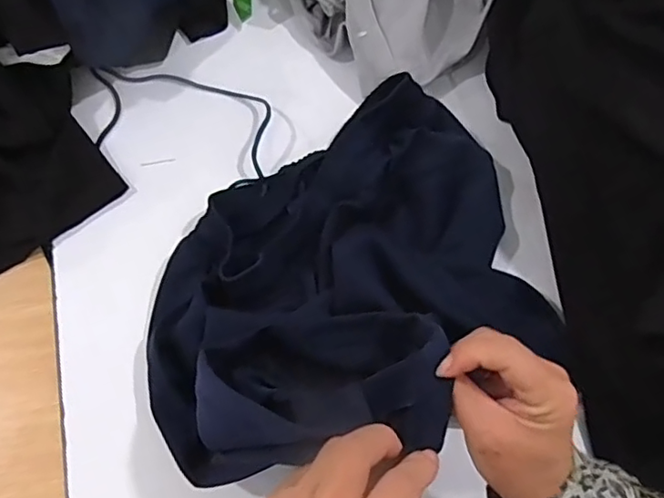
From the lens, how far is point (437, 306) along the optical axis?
1.572 ft

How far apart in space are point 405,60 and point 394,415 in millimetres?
396

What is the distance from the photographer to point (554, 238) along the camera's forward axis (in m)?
0.522

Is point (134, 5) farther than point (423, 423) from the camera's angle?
Yes

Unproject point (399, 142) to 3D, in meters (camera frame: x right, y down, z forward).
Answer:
(0.060, -0.096, 0.520)

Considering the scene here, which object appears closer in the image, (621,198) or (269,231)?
(621,198)

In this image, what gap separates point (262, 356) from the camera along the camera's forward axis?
0.449 meters

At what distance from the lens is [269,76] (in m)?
0.605

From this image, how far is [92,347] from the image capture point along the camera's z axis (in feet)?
1.604

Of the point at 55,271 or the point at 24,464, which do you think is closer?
the point at 24,464

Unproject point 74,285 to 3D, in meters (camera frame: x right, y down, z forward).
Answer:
(-0.235, 0.033, 0.510)

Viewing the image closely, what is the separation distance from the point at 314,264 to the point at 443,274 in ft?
0.365

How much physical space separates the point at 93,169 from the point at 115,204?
40 mm

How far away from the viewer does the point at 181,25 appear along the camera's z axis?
23.86 inches

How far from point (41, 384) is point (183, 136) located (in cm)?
26.7

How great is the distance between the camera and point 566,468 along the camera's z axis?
1.059 ft

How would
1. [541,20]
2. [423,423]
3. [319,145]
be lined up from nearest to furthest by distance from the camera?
[423,423] < [541,20] < [319,145]

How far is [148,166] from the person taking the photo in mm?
557

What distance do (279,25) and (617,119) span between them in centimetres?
35.9

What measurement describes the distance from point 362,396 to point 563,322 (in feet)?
0.828

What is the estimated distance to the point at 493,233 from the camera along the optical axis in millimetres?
535

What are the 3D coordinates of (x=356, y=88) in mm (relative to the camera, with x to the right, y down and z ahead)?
(25, -167, 598)

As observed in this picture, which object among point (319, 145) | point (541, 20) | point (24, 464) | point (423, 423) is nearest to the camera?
point (423, 423)
